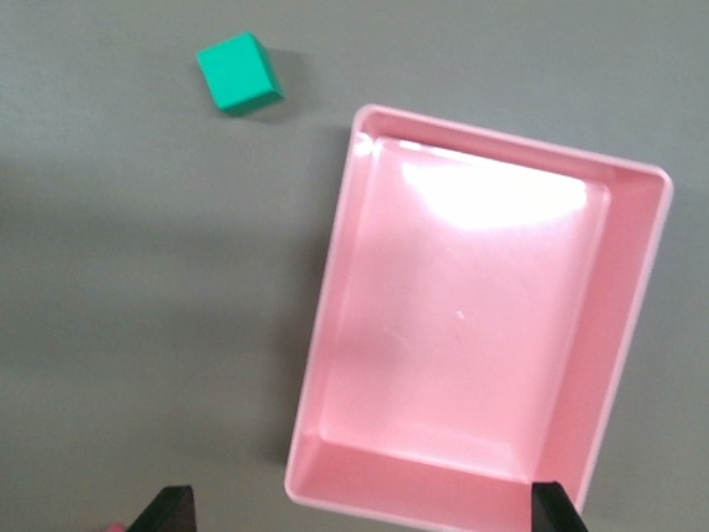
How far away from the viewer does the tray sit? Roughly 20.9 inches.
How much jaw opening does the green cube require? Roughly 2.1 inches.
